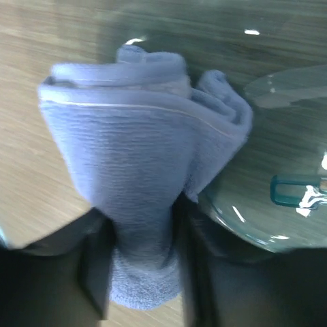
Q: Please report the distance between the fingertips and the light blue towel near <139, 170>. Answer in cm.
A: 5.1 centimeters
